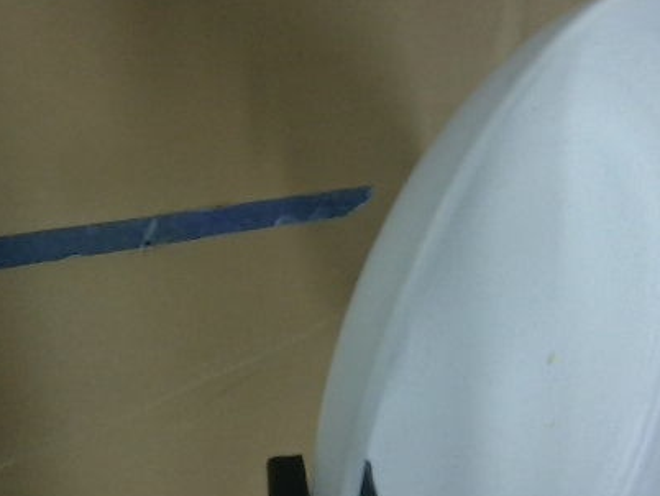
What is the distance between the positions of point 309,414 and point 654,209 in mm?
138

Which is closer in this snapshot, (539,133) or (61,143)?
(539,133)

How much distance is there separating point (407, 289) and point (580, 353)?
11.4 centimetres

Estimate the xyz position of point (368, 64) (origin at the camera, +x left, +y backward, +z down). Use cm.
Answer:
(-1.3, -25.5, -6.1)

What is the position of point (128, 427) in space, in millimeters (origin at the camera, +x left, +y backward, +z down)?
(69, -256, 61)

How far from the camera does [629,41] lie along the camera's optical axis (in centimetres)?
18.9

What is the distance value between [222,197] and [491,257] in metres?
0.09

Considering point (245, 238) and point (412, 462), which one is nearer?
point (412, 462)

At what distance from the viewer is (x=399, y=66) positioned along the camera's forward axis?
0.26 metres

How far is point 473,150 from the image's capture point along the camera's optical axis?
14.3cm

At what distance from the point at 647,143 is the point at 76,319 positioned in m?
0.17

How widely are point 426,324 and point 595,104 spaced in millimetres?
70

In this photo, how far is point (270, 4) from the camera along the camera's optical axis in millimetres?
235

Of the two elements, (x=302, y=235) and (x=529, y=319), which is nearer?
(x=529, y=319)

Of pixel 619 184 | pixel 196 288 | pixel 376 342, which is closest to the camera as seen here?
pixel 376 342

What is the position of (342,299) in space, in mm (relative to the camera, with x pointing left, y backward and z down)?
(-4, -278, 19)

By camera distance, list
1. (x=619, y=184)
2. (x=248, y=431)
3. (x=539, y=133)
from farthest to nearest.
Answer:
(x=248, y=431), (x=619, y=184), (x=539, y=133)

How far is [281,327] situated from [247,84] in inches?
3.41

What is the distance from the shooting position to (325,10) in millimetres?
243

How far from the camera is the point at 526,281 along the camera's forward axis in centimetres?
20.4

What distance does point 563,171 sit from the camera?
20.1cm

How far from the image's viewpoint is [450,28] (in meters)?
0.27

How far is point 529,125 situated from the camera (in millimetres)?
185
